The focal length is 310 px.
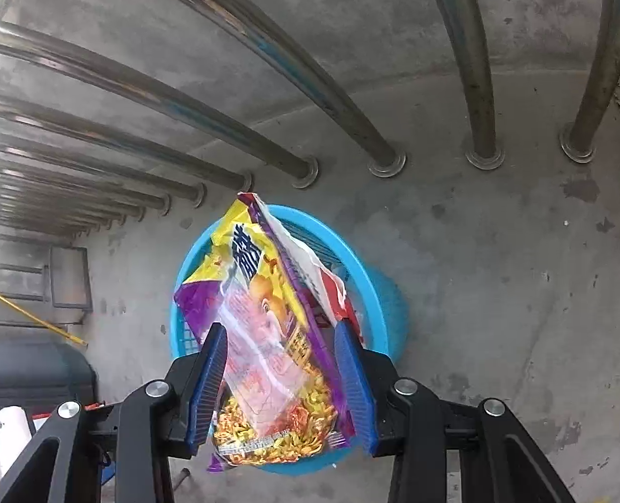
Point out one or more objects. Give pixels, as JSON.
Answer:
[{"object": "dark case", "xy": [11, 380]}, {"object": "clear wrapper", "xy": [262, 350]}, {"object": "blue plastic basket", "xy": [383, 290]}]

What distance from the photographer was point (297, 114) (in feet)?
1.749

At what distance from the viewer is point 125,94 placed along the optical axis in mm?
257

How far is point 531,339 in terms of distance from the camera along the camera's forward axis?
28.4cm

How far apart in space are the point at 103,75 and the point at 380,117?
1.253 feet

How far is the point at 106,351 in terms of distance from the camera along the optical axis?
912 mm

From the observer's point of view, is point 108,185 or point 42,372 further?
point 42,372

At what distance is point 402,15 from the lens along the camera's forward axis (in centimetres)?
28.2

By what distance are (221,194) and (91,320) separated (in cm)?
94.2

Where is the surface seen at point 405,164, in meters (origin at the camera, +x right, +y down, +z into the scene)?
(0.135, -0.121, 0.408)

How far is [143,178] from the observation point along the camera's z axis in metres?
0.573

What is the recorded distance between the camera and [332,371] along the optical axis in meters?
0.183

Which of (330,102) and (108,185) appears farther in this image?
(108,185)

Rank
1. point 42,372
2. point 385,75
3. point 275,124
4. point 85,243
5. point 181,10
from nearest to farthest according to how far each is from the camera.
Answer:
point 181,10 < point 385,75 < point 275,124 < point 42,372 < point 85,243

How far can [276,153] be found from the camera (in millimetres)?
451

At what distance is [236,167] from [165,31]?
330 mm

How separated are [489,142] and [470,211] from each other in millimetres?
91

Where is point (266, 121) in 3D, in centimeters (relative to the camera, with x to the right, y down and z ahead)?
(-8.3, -25.9, 57.3)
